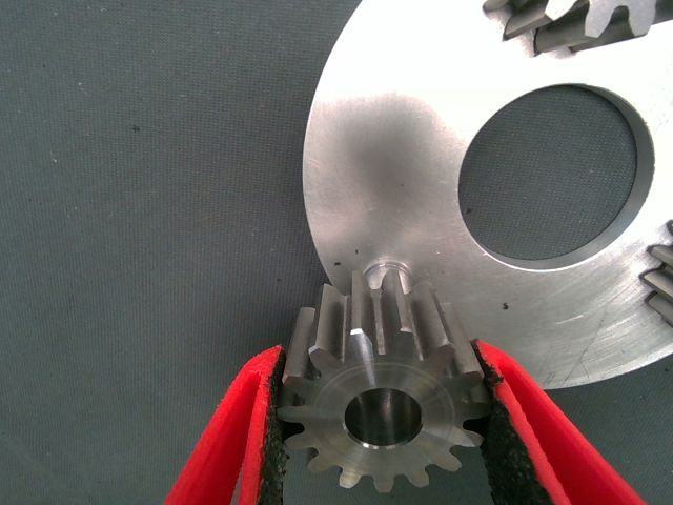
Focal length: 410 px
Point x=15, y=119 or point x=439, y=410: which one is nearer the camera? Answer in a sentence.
Depth-wise, of point x=15, y=119 and point x=439, y=410, the nearer is point x=439, y=410.
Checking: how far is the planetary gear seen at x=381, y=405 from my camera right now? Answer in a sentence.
The picture puts the planetary gear seen at x=381, y=405 at a depth of 86 mm.
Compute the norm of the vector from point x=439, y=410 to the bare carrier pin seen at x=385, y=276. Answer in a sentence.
The straight-line distance between point x=439, y=410 and the bare carrier pin seen at x=385, y=276 is 35 mm.
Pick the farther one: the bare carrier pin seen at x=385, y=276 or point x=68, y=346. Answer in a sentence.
Comparing how far the bare carrier pin seen at x=385, y=276 and point x=68, y=346 are from the camera, the farther is point x=68, y=346.
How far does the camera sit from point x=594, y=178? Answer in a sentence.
Point x=594, y=178 is at a depth of 113 mm.
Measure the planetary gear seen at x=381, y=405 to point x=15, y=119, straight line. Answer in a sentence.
The estimated distance from point x=15, y=119 to the planetary gear seen at x=381, y=405 is 134 mm.
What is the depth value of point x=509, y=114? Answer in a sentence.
Along the camera's viewing axis, point x=509, y=114 is 108 mm out.
